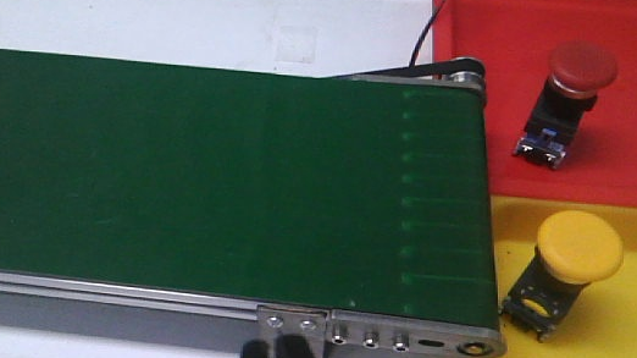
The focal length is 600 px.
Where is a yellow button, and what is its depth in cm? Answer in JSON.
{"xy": [581, 248], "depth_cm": 28.3}
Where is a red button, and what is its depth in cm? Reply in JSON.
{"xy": [583, 67], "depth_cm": 34.6}
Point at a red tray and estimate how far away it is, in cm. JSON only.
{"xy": [499, 22], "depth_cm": 48.3}
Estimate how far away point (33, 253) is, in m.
0.297
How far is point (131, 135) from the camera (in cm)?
33.6
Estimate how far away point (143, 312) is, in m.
0.359
